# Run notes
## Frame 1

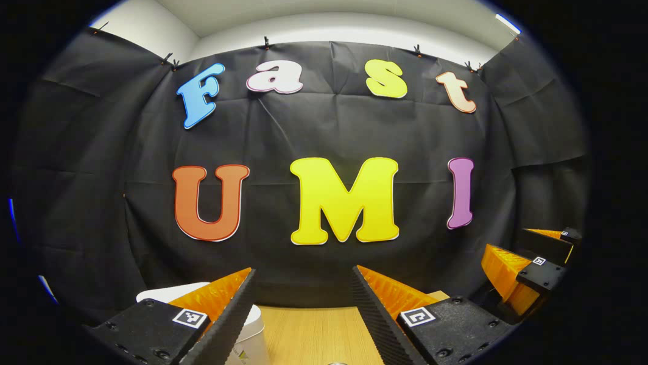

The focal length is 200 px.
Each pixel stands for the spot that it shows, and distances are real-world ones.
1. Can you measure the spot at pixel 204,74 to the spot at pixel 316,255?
99.4 cm
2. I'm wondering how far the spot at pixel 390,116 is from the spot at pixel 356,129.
15.5 cm
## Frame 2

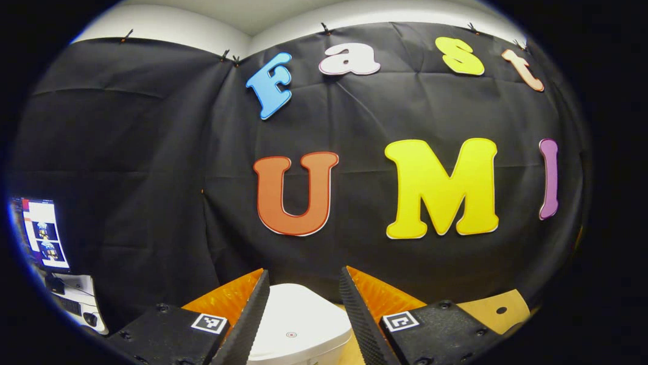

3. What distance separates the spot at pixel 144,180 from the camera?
53.0 cm
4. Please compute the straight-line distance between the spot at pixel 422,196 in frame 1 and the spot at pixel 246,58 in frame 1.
98.9 cm
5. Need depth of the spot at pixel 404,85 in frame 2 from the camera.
52.6 cm
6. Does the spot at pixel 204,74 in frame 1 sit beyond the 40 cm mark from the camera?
yes
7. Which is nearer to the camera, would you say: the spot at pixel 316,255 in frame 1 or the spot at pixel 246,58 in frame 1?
the spot at pixel 316,255 in frame 1
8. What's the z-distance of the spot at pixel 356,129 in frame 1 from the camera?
64.7 cm
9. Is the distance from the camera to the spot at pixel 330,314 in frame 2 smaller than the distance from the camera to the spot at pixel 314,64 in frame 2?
yes
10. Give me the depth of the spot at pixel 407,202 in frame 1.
60.6 cm
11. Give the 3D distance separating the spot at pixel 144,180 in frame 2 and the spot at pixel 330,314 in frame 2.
81.9 cm
